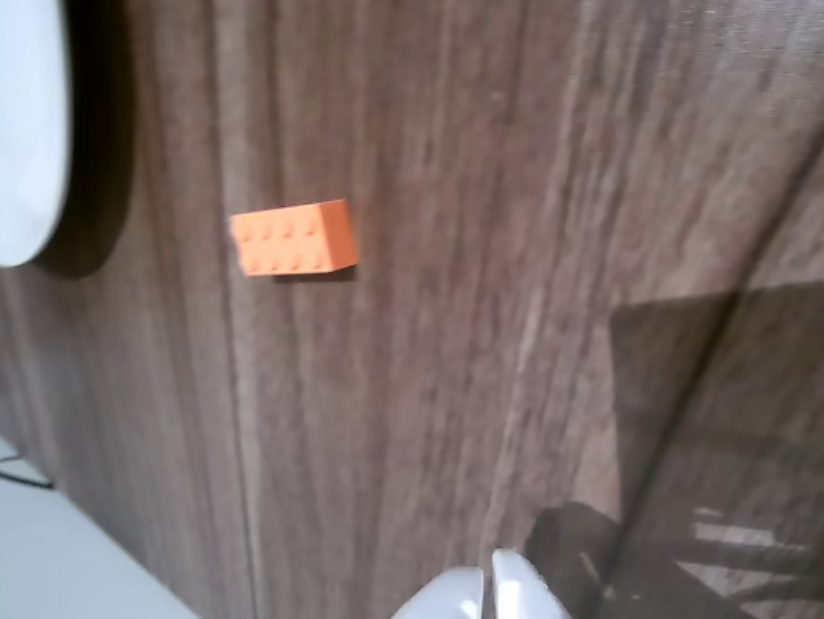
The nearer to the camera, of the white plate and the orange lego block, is the orange lego block.
